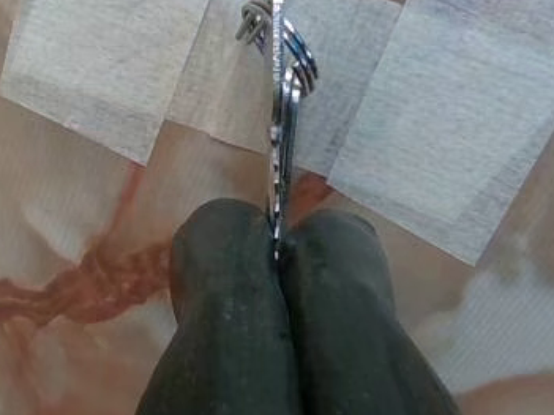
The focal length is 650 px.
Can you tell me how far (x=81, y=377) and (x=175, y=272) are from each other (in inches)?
2.35

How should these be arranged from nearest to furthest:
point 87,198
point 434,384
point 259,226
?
point 434,384 < point 259,226 < point 87,198

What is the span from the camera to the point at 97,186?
127 mm

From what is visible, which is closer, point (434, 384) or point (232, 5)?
point (434, 384)

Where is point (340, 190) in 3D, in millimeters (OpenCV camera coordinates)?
(12, -3, 123)

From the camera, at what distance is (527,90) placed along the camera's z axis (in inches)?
4.47

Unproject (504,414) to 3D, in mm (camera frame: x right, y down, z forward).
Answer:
(49, 45, 140)

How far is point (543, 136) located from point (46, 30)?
9.2 cm

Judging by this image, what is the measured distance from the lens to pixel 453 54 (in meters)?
0.11

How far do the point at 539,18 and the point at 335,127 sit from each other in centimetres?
3.8

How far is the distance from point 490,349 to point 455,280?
1.8 cm

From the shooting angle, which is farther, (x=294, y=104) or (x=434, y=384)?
(x=294, y=104)

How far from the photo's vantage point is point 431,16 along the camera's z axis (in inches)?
4.33

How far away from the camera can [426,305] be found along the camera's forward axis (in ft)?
0.43

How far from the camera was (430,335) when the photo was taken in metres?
0.13

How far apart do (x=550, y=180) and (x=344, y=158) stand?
1.46 inches

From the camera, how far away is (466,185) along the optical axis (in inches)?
4.75

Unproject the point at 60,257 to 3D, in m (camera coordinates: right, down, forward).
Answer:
(-0.047, 0.011, 0.134)

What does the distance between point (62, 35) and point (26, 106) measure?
16 mm

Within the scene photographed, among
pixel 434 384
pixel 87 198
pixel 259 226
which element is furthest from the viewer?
pixel 87 198

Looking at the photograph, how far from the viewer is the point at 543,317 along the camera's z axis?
131 millimetres

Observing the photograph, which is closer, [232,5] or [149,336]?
[232,5]

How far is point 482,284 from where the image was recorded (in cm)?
12.8
